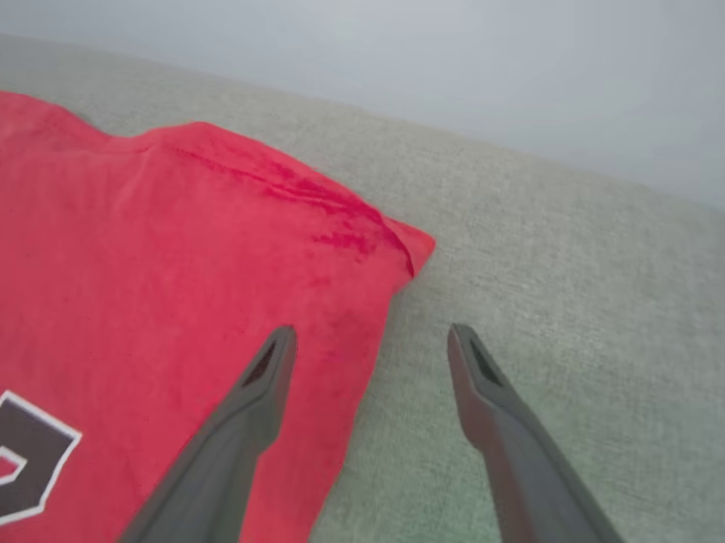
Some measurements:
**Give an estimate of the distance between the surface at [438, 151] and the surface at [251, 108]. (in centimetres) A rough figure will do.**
12 centimetres

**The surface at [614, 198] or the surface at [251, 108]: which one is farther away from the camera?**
The surface at [251, 108]

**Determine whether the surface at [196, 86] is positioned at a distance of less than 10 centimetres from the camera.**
No

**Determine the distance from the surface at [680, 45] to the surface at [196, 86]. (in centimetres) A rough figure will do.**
33 centimetres

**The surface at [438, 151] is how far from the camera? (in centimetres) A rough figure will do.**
21 centimetres

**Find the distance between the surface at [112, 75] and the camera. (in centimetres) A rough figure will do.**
26 centimetres

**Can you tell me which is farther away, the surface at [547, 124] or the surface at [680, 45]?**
The surface at [547, 124]

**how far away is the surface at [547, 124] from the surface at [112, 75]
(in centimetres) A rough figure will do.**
35 centimetres

